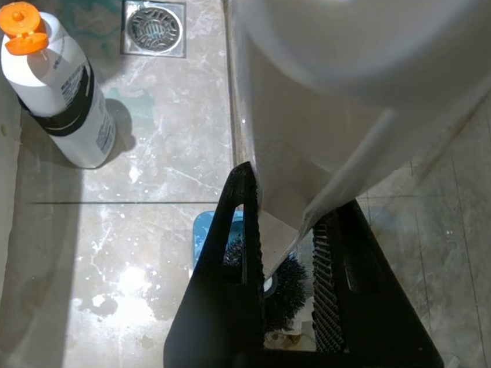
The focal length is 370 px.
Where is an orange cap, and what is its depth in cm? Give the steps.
Pixel: (20, 20)
Edges: (5, 33), (41, 21)
Size in pixels = √((41 - 5)² + (33 - 21)²) = 38 px
Actual size ≈ 2.8 cm
Depth = focal length × actual size / size in pixels = 370 × 2.8 / 38 = 27.3 cm
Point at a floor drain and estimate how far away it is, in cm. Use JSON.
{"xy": [153, 26], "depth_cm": 60.2}
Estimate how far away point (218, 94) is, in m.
0.595
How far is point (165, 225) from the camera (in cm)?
53.3
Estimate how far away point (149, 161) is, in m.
0.553
